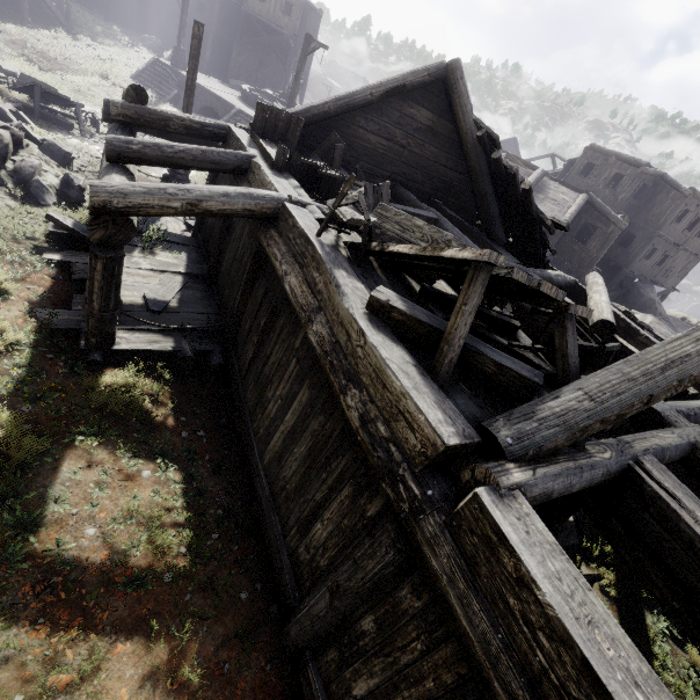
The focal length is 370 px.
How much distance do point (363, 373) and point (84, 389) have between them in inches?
179

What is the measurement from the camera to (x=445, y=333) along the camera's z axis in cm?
340

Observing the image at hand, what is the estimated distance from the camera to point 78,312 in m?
6.57

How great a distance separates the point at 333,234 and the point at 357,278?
58.0 inches

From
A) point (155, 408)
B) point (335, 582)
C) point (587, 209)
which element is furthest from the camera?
point (587, 209)

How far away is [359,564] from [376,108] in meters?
10.5

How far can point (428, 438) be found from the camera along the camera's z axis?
285 centimetres

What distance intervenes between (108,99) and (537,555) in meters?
12.4

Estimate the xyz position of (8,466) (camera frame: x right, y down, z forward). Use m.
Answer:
(-3.93, 1.35, 4.30)

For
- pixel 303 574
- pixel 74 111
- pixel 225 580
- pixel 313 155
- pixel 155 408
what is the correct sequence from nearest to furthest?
1. pixel 303 574
2. pixel 225 580
3. pixel 155 408
4. pixel 313 155
5. pixel 74 111

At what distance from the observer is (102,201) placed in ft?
15.3

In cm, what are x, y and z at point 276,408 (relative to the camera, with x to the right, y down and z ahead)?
(-103, 83, 521)

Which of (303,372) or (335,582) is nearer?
(335,582)

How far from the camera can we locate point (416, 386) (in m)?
3.19

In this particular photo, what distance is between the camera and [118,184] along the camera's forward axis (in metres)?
4.75

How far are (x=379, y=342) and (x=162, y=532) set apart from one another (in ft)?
11.4

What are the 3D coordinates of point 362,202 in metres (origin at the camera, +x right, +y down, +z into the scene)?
(0.16, -1.91, 4.84)

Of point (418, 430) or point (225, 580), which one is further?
point (225, 580)

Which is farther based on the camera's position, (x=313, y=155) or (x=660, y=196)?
(x=660, y=196)

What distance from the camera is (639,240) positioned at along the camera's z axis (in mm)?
25545

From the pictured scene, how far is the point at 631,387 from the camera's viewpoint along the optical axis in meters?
2.96

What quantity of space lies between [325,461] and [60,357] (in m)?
4.62

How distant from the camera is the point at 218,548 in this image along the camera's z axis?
4.67 meters
